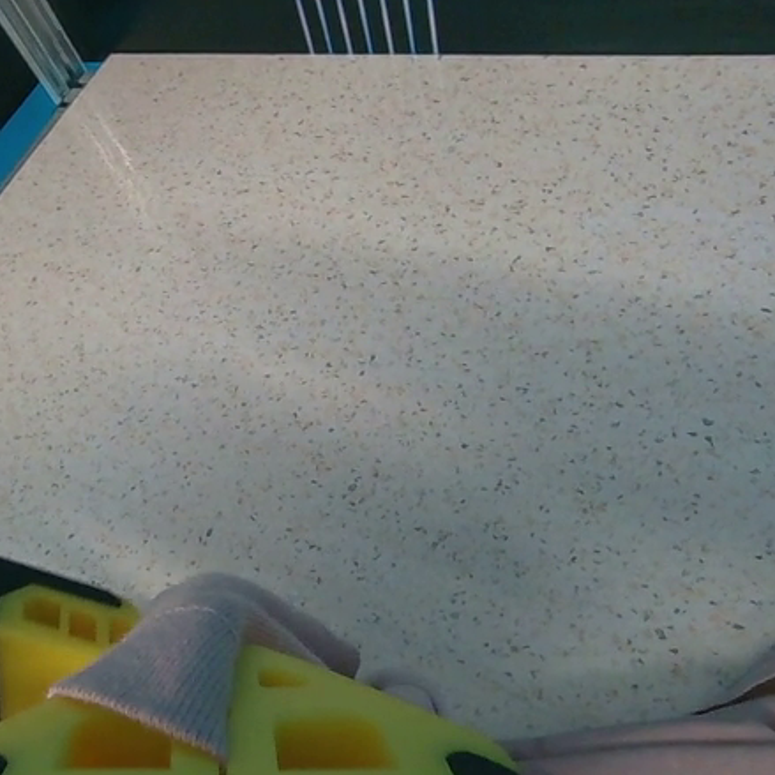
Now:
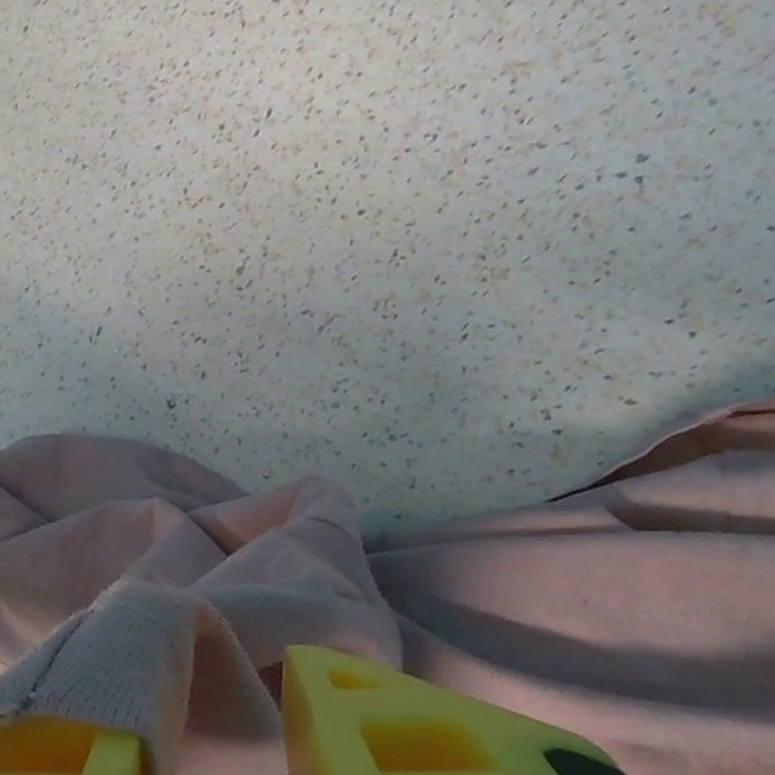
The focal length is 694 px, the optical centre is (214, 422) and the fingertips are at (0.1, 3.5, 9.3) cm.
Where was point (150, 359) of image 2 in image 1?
[264, 561]
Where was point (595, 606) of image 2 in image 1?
out of view
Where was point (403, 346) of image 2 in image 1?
[516, 565]
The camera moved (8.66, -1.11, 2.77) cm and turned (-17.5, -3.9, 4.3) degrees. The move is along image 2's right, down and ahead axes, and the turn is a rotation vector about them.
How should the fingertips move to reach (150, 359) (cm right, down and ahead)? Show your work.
In image 1: (264, 561)
Lens distortion: small
Corrected for the turn = (264, 561) rotated by (17.5, 3.9, -4.3) degrees = (313, 341)
Shift in x = 313 − 150 = 163 px
Pixels from centre = 313 − 214 = 99 px
Depth = (focal length × move right − pixels from centre × move ahead) ÷ shift = (694 × 8.66 − 99 × 2.77) ÷ 163 = (6010.04 − 274.23) ÷ 163 = 5735.81 ÷ 163 = 35.2 cm
Right of the camera = (x − centre x) × depth ÷ focal length = (150 − 214) × 35.2 ÷ 694 = -3.2 cm
Down from the camera = (y − centre y) × depth ÷ focal length = (359 − 422) × 35.2 ÷ 694 = -3.2 cm
From the fingertips = (right, down, depth) − fingertips = (-3.2, -3.2, 35.2) − (0.1, 3.5, 9.3) = (-3.3, -6.7, 25.9) cm
Between the fingers? no
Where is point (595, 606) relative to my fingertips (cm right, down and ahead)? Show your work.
In image 1: out of view, so can't triangulate
Depth by eye ≈ 20.2 cm
Right of the camera = (x − centre x) × depth ÷ focal length = (595 − 214) × 20.2 ÷ 694 = 11.1 cm
Down from the camera = (y − centre y) × depth ÷ focal length = (606 − 422) × 20.2 ÷ 694 = 5.4 cm
From the fingertips = (right, down, depth) − fingertips = (11.1, 5.4, 20.2) − (0.1, 3.5, 9.3) = (11.0, 1.9, 10.9) cm
Between the fingers? no
